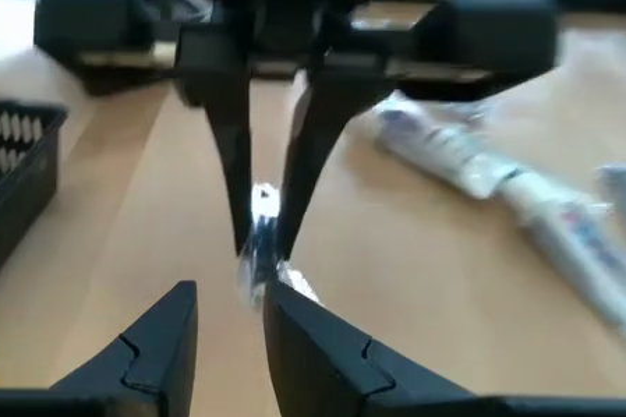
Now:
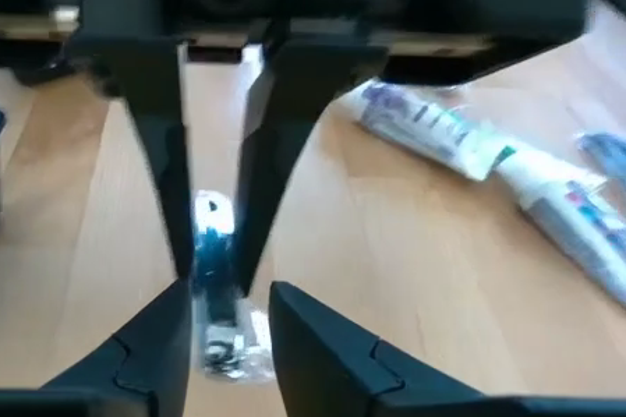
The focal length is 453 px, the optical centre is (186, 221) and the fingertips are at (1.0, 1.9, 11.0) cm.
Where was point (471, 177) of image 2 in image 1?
[474, 196]
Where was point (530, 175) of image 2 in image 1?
[529, 194]
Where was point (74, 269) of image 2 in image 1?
[112, 239]
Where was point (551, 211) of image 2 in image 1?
[545, 228]
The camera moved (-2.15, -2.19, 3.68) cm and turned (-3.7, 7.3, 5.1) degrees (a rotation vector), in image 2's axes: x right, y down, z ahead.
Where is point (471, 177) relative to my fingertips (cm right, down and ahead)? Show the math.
Match in image 1: (474, 196)
Lens distortion: small
With the camera's turn undone = (474, 196) rotated by (3.7, -7.3, -5.1) degrees = (396, 148)
Parallax in x = 396 − 471 = -75 px
Pixels from centre = 396 − 186 = 210 px
Depth = (focal length × move right − pixels from centre × move ahead) ÷ parallax = (453 × (-2.15) − 210 × 3.68) ÷ (-75) = (-973.95 − 772.8) ÷ (-75) = -1746.75 ÷ (-75) = 23.3 cm
Right of the camera = (x − centre x) × depth ÷ focal length = (471 − 186) × 23.3 ÷ 453 = 14.7 cm
Down from the camera = (y − centre y) × depth ÷ focal length = (177 − 221) × 23.3 ÷ 453 = -2.3 cm
Offset = (right, down, depth) − fingertips = (14.7, -2.3, 23.3) − (1.0, 1.9, 11.0) = (13.7, -4.2, 12.3) cm
Between the fingers? no
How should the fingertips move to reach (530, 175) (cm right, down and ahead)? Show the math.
Match in image 1: (529, 194)
Lens distortion: small
With the camera's turn undone = (529, 194) rotated by (3.7, -7.3, -5.1) degrees = (443, 142)
Parallax in x = 443 − 530 = -87 px
Pixels from centre = 443 − 186 = 257 px
Depth = (focal length × move right − pixels from centre × move ahead) ÷ parallax = (453 × (-2.15) − 257 × 3.68) ÷ (-87) = (-973.95 − 945.76) ÷ (-87) = -1919.71 ÷ (-87) = 22.1 cm
Right of the camera ≈ 17.0 cm
Down from the camera ≈ -2.3 cm
Offset = (right, down, depth) − fingertips = (17.0, -2.3, 22.1) − (1.0, 1.9, 11.0) = (16.0, -4.2, 11.1) cm
Between the fingers? no
